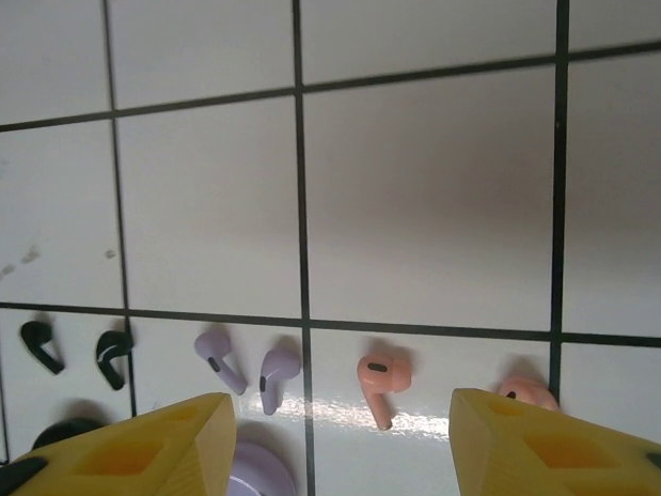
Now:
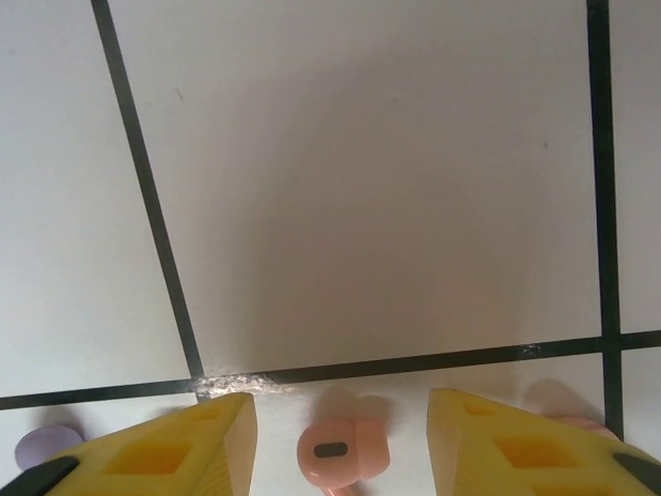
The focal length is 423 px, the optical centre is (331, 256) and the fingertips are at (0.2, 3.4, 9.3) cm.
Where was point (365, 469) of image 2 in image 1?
[396, 385]
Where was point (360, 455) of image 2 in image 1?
[393, 376]
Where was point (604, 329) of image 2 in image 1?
[552, 327]
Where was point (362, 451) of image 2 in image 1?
[395, 374]
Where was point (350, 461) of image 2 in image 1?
[388, 377]
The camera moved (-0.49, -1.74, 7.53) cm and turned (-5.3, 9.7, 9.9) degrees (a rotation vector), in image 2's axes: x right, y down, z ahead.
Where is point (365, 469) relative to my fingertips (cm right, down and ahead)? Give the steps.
Same point in image 1: (396, 385)
Lens distortion: small
Without the rotation = (396, 385) rotated by (5.3, -9.7, -9.9) degrees = (341, 335)
Parallax in y = 335 - 469 = -134 px
Pixels from centre = 335 - 256 = 79 px
Depth = (focal length * move down - pixels from centre * move ahead) / parallax = (423 * (-1.74) - 79 * 7.53) / (-134) = (-736.02 - 594.87) / (-134) = -1330.89 / (-134) = 9.9 cm
Right of the camera = (x - centre x) * depth / focal length = (365 - 331) * 9.9 / 423 = 0.8 cm
Down from the camera = (y - centre y) * depth / focal length = (469 - 256) * 9.9 / 423 = 5.0 cm
From the fingertips = (right, down, depth) - fingertips = (0.8, 5.0, 9.9) - (0.2, 3.4, 9.3) = (0.6, 1.6, 0.6) cm
If I closed now, would that point be between the fingertips? maybe
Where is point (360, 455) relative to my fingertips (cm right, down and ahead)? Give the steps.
Same point in image 1: (393, 376)
Lens distortion: small
Without the rotation = (393, 376) rotated by (5.3, -9.7, -9.9) degrees = (336, 328)
Parallax in y = 328 - 455 = -127 px
Pixels from centre = 328 - 256 = 72 px
Depth = (focal length * move down - pixels from centre * move ahead) / parallax = (423 * (-1.74) - 72 * 7.53) / (-127) = (-736.02 - 542.16) / (-127) = -1278.18 / (-127) = 10.1 cm
Right of the camera = (x - centre x) * depth / focal length = (360 - 331) * 10.1 / 423 = 0.7 cm
Down from the camera = (y - centre y) * depth / focal length = (455 - 256) * 10.1 / 423 = 4.8 cm
From the fingertips = (right, down, depth) - fingertips = (0.7, 4.8, 10.1) - (0.2, 3.4, 9.3) = (0.5, 1.4, 0.8) cm
If I closed now, would that point be between the fingertips? maybe
